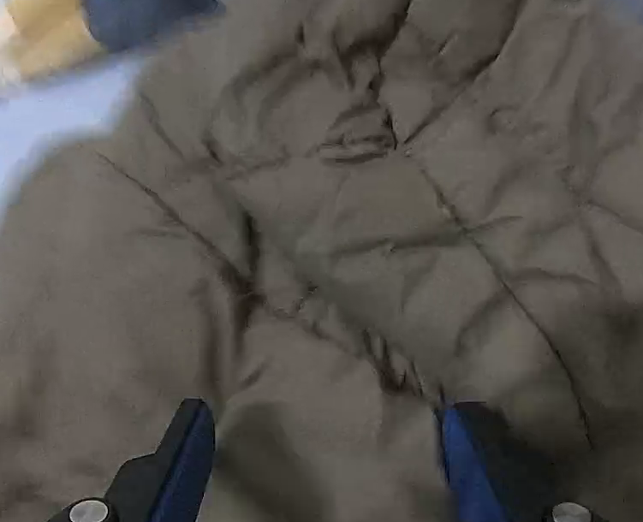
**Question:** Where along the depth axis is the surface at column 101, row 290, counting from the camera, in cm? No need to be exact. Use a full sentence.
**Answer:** In this image, the depth of the surface at column 101, row 290 is roughly 21 cm.

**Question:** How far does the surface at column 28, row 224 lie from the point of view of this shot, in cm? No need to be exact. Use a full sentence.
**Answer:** The surface at column 28, row 224 is at a depth of 25 cm.

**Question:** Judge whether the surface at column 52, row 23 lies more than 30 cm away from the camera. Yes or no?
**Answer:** Yes

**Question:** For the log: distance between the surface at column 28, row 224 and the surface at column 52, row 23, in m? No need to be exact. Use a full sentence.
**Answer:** Going straight from the surface at column 28, row 224 to the surface at column 52, row 23 covers 0.33 m.

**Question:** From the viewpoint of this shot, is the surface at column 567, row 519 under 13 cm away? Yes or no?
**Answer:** Yes

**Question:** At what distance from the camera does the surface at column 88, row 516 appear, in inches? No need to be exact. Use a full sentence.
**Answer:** The distance between the lens and the surface at column 88, row 516 is 3 in.

